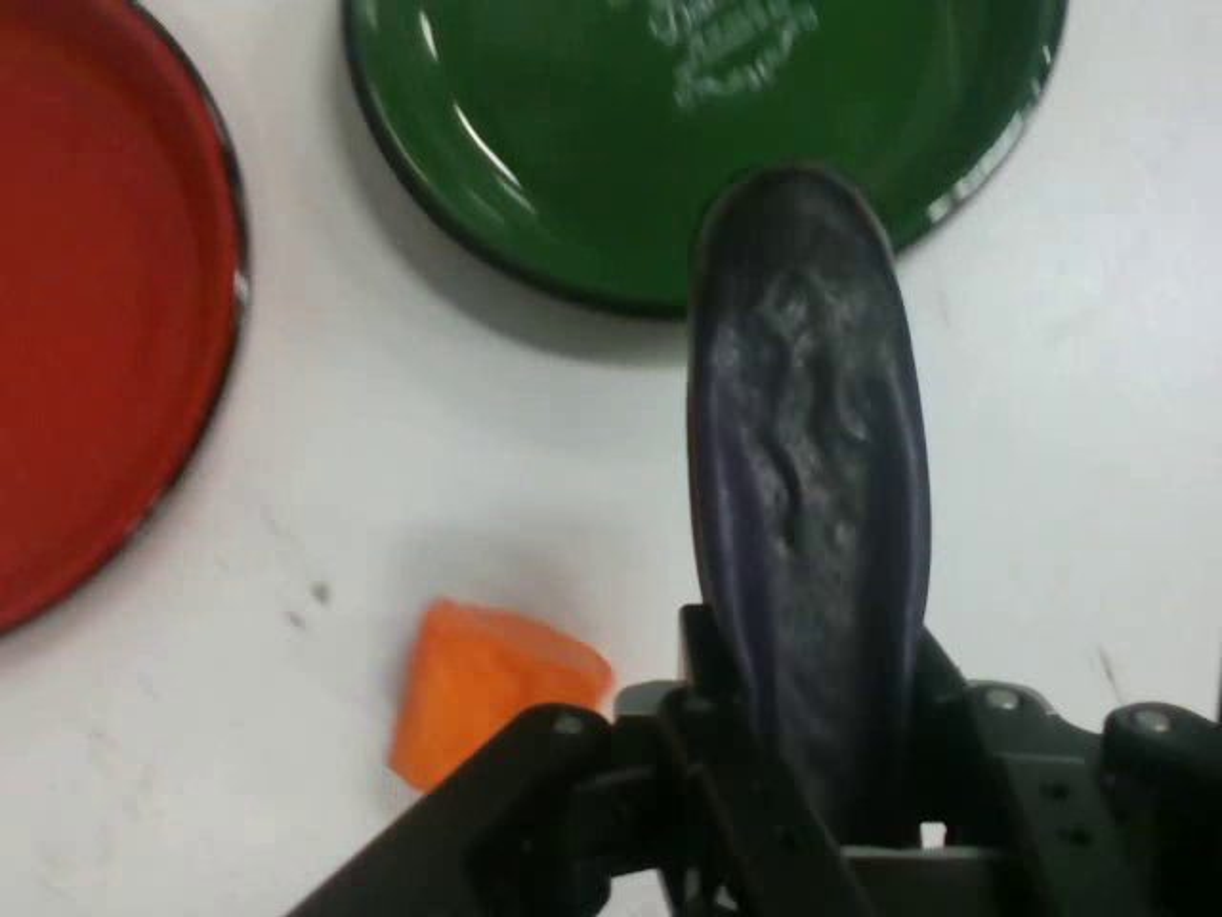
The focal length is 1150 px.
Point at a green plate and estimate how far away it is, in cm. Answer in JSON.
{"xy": [575, 136], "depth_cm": 37.1}
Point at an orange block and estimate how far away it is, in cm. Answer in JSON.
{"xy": [489, 686], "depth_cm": 30.5}
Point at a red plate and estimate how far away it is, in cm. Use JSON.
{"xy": [88, 304], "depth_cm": 37.9}
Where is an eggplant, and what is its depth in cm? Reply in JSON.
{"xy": [810, 497], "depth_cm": 15.4}
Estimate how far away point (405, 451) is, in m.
0.367
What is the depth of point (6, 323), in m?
0.380
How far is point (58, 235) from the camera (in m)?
0.383
